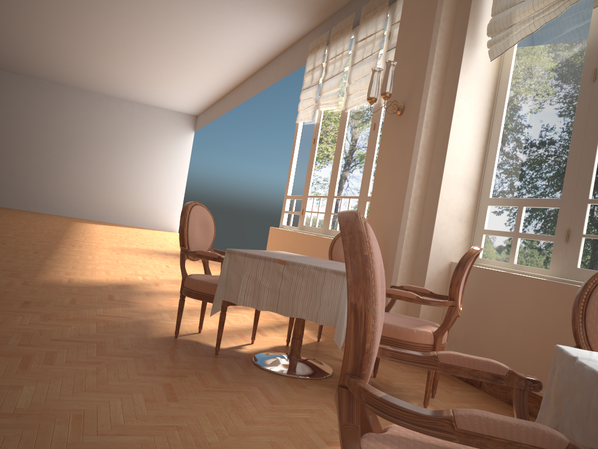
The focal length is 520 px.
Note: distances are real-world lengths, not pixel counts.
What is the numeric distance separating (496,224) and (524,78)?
107cm

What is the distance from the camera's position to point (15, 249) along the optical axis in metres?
6.57

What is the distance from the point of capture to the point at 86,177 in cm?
1639

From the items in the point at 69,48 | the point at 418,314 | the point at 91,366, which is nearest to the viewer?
the point at 91,366

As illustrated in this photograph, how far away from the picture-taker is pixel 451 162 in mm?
3849

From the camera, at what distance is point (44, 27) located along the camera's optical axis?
10.5 m

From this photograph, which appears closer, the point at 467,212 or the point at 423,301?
the point at 423,301

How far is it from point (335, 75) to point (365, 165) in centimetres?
164

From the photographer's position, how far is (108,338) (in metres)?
3.22

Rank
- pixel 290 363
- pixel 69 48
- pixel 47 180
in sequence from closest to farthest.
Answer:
pixel 290 363
pixel 69 48
pixel 47 180

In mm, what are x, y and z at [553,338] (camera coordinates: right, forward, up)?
(1463, 2978, -617)

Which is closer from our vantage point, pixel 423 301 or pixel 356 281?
pixel 356 281

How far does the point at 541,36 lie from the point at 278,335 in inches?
114

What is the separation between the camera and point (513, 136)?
3.72m

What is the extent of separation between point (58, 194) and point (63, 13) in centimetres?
796

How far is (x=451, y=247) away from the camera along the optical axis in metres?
3.90

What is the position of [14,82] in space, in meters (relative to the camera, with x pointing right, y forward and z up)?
(-8.50, 15.49, 4.44)

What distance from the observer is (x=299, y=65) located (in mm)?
8544

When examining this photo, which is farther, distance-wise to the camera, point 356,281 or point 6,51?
point 6,51

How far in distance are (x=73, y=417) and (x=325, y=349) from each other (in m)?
2.16

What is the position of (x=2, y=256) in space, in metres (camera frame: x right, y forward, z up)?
(-3.35, 5.85, -0.29)

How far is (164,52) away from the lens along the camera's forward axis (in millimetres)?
10836

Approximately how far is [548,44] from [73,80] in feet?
47.5
